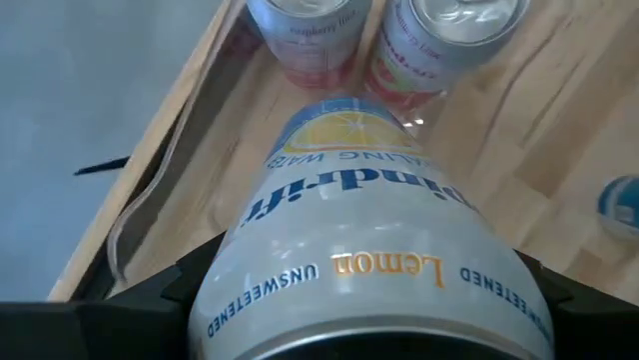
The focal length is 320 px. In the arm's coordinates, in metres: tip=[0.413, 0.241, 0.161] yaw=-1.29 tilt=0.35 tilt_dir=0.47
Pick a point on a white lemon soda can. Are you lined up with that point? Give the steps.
White lemon soda can: pixel (359, 270)
Spot straight below the gripper: (351, 239)
Gap right in the image ≈ 0.000 m
Gap up in the image ≈ 0.005 m, ignoring height (the point only appears below the landing spot because of the viewpoint)
Image right, in the arm's axes = (cos(yaw), sin(yaw)) = (cos(-1.29), sin(-1.29)) = (0.277, -0.961)
Image up, in the arm's axes = (-sin(yaw), cos(yaw)) = (0.961, 0.277)
Move = gap right * image right + gap up * image up = 0.000 * (0.277, -0.961) + 0.005 * (0.961, 0.277) = (0.005, 0.001) m
Target = tip + move = (0.413, 0.241) + (0.005, 0.001) = (0.418, 0.242) m
Length of the move = sqrt(0.005^2 + 0.001^2) = 0.005 m
Lined up (within 0.02 m)? 0.005 < 0.02, so yes
